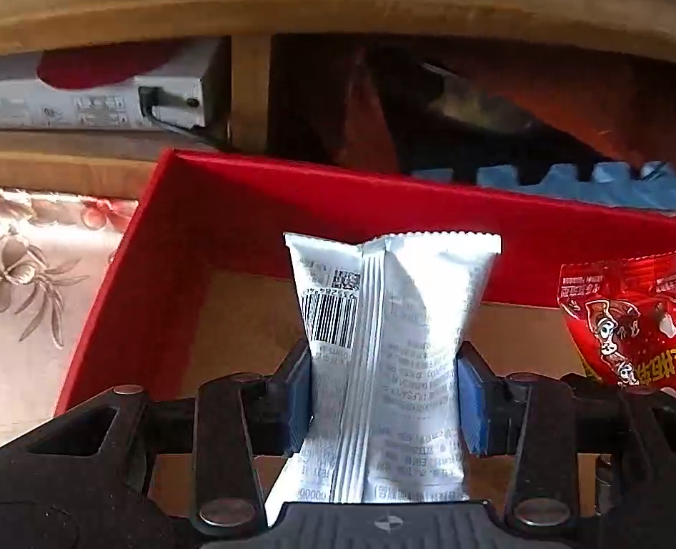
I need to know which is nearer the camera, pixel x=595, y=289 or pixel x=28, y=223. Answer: pixel x=595, y=289
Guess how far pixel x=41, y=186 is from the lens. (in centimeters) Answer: 25.7
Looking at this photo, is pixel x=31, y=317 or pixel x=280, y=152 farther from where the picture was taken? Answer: pixel x=280, y=152
